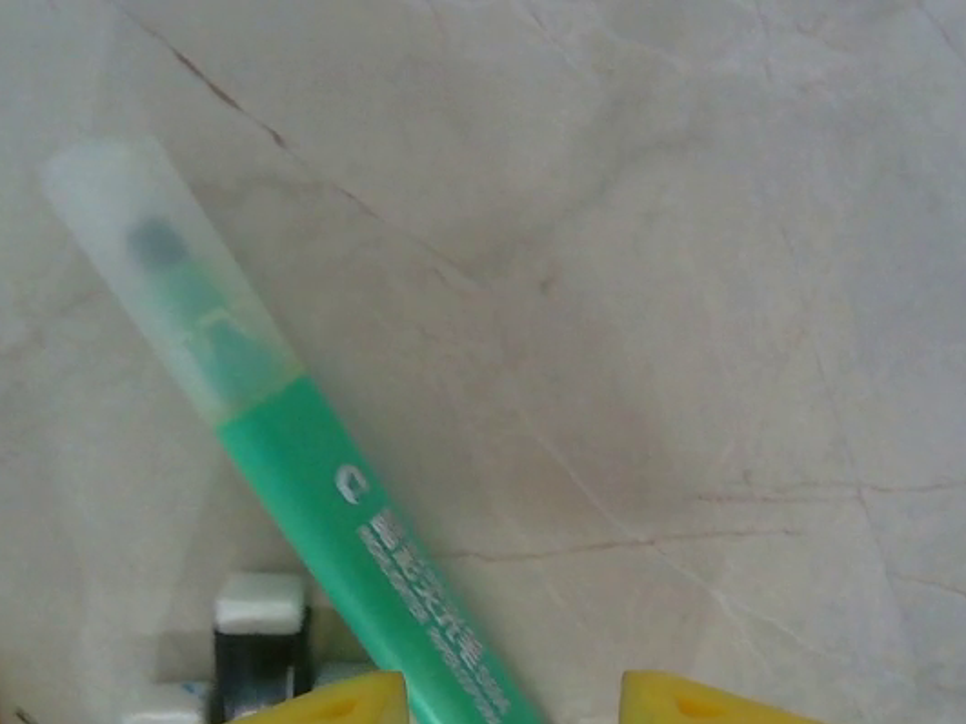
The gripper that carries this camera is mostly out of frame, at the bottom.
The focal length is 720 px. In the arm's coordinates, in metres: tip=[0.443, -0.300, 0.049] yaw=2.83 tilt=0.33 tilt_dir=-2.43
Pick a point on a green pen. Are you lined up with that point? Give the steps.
Green pen: at (392, 583)
Going straight down, the gripper lands at: (494, 653)
Offset right in the picture ~ -0.015 m
Offset up in the picture ~ 0.014 m
Picture right, in the arm's axes = (cos(yaw), sin(yaw)) = (cos(2.83), sin(2.83)) = (-0.952, 0.307)
Picture up, in the arm's axes = (-sin(yaw), cos(yaw)) = (-0.307, -0.952)
Move = offset right * picture right + offset up * picture up = -0.015 * (-0.952, 0.307) + 0.014 * (-0.307, -0.952) = (0.010, -0.018) m
Target = tip + move = (0.443, -0.300) + (0.010, -0.018) = (0.453, -0.318) m
Distance to move = sqrt(0.010**2 + (-0.018)**2) = 0.021 m
Lined up (within 0.02 m)? 0.021 >= 0.02, so no
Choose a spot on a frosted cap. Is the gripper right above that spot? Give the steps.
Frosted cap: at (164, 273)
Going straight down, the gripper lands at: (494, 653)
Offset right in the picture ~ -0.044 m
Offset up in the picture ~ 0.056 m
Picture right, in the arm's axes = (cos(yaw), sin(yaw)) = (cos(2.83), sin(2.83)) = (-0.952, 0.307)
Picture up, in the arm's axes = (-sin(yaw), cos(yaw)) = (-0.307, -0.952)
Move = offset right * picture right + offset up * picture up = -0.044 * (-0.952, 0.307) + 0.056 * (-0.307, -0.952) = (0.025, -0.067) m
Target = tip + move = (0.443, -0.300) + (0.025, -0.067) = (0.468, -0.367) m
Distance to move = sqrt(0.025**2 + (-0.067)**2) = 0.072 m
Lined up (within 0.02 m)? 0.072 >= 0.02, so no
